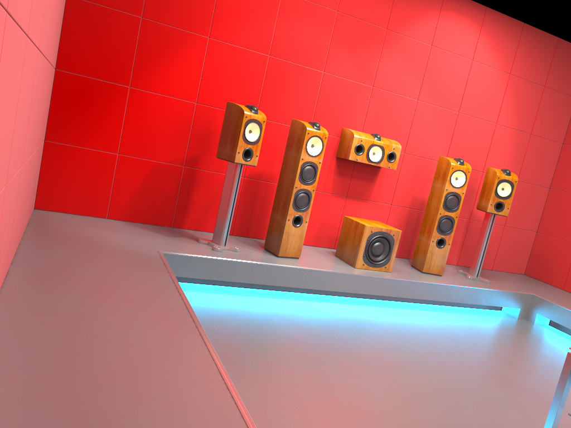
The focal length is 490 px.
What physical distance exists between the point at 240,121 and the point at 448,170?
1.94 m

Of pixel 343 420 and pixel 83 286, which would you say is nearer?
pixel 343 420

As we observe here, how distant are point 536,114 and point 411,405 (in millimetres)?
3939

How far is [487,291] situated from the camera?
4.32 meters

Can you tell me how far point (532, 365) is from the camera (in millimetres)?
3354

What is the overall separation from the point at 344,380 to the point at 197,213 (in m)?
2.01

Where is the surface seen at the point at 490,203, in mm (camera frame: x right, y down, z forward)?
(1864, -94, 4486)

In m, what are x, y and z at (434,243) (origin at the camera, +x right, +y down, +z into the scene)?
(1.31, 0.26, 4.34)

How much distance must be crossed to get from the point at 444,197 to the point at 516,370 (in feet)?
5.24

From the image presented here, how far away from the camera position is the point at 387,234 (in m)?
4.01

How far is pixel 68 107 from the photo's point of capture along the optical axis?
3.49 metres

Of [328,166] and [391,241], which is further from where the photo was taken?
[328,166]

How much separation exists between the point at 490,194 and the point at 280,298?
224cm

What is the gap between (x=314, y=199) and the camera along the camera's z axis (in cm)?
439

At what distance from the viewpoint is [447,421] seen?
2318 millimetres

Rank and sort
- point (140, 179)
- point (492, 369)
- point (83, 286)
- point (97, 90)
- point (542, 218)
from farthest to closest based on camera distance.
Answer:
point (542, 218), point (140, 179), point (97, 90), point (492, 369), point (83, 286)

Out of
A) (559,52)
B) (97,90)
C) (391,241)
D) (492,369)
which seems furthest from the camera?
(559,52)

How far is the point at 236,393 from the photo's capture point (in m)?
1.65

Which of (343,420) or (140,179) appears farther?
(140,179)

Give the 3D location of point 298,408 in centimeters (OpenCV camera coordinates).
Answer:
(5, 84, 213)

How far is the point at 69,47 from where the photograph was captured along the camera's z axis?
342cm

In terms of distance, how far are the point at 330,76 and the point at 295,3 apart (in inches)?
25.4

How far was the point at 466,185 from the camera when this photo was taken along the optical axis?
14.1ft
